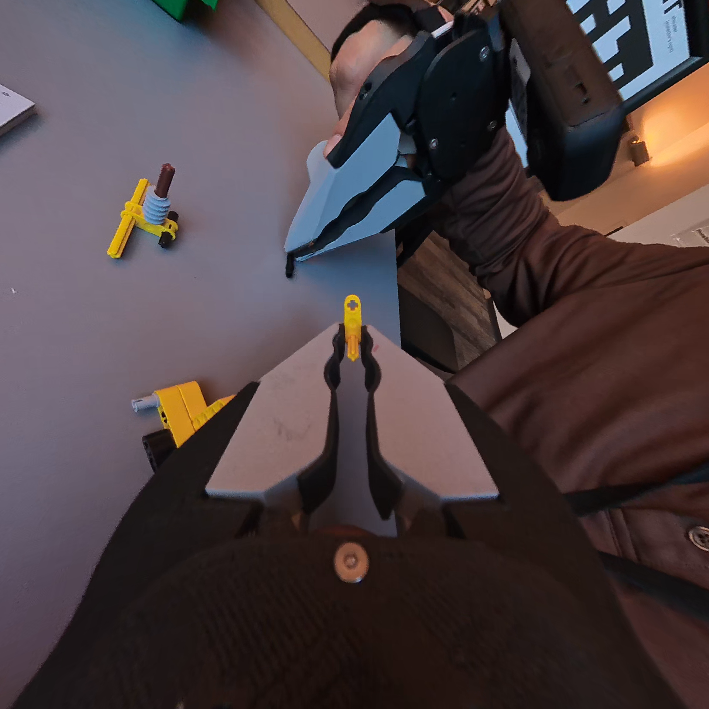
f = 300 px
1. How far is point x=539, y=12 to point x=656, y=555? Use centimeters.
Around 30.3 cm
2. How far is point x=48, y=482 to point x=450, y=358? Use centimeters.
Around 43.0 cm
3. How far is point x=554, y=652 to point x=29, y=283? Use centimeters.
Around 18.1 cm
4. Is point x=554, y=652 in excess of 2.5 cm from the lens?
Yes
5. Point x=29, y=283: more than 6 cm from the lens or not?
Yes
6. I want to know how far point x=83, y=694 is from the camera. Use centimeters.
Around 3.8 cm
7. From the camera, how far is point x=656, y=555? Use centimeters.
Around 18.2 cm
8. Say the depth of point x=48, y=482. Use centimeters.
Around 9.7 cm
